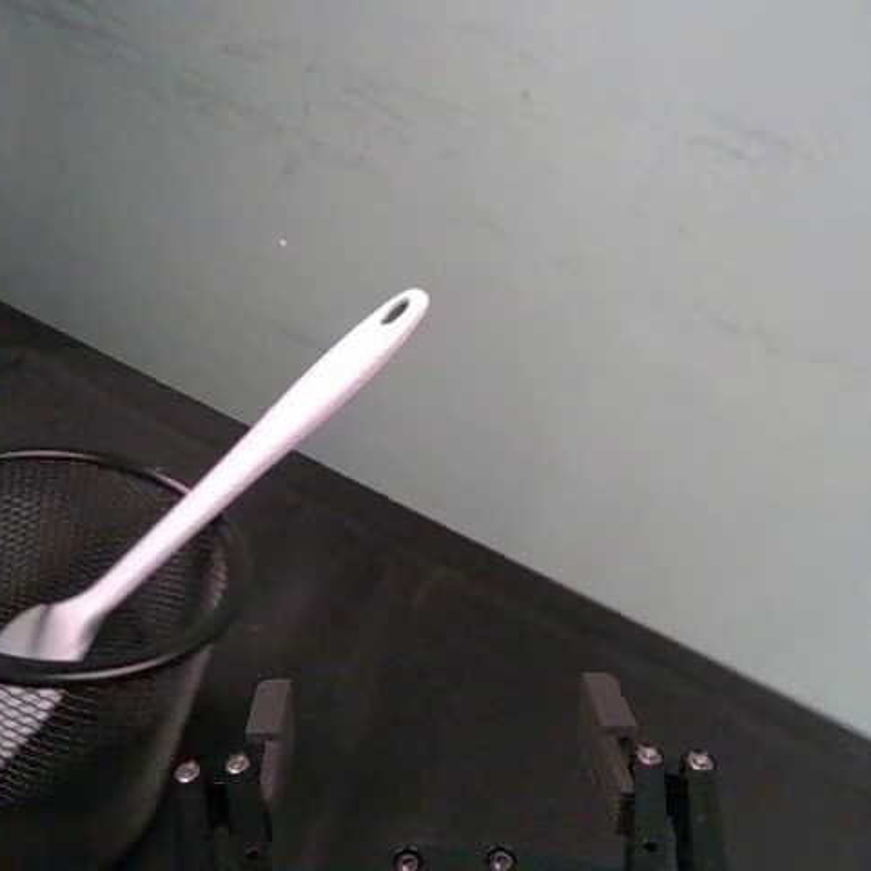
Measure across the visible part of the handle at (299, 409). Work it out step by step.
True size ≈ 13.6 cm
Edge pixels: (78, 613), (425, 295)
Size in pixels = √((425 − 78)² + (613 − 295)²) = 471 px
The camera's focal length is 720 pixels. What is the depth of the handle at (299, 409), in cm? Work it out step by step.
Distance = focal length × true size ÷ size in pixels = 720 × 13.6 ÷ 471 = 20.8 cm
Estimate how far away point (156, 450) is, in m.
0.404
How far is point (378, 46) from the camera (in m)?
0.642
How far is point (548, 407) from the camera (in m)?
0.708
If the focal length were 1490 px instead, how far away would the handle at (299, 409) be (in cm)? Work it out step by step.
Distance = focal length × true size ÷ size in pixels = 1490 × 13.6 ÷ 471 = 43.0 cm
